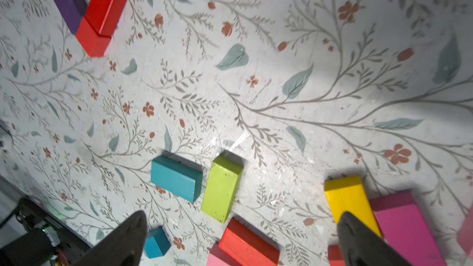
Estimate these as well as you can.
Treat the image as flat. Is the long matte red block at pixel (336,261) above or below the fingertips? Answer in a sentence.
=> In the image, the long matte red block at pixel (336,261) is below the fingertips.
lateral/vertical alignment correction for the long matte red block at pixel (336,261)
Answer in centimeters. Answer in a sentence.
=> Shift 7.8 cm to the right and 9.4 cm down.
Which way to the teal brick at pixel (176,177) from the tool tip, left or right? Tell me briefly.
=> Left.
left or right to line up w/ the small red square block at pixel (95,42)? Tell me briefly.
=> Should be left.
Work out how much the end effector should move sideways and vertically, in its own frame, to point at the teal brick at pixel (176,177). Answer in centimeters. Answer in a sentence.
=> The alignment correction needed for the teal brick at pixel (176,177) in the gripper's frame is 7.6 cm to the left and 6.9 cm down.
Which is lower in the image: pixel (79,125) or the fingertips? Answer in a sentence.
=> The fingertips are lower in the image.
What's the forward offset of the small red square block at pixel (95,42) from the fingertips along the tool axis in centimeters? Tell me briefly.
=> About 16.3 cm.
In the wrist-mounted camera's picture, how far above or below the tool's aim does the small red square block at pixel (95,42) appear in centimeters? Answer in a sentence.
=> That's 5.4 cm up, gripper frame.
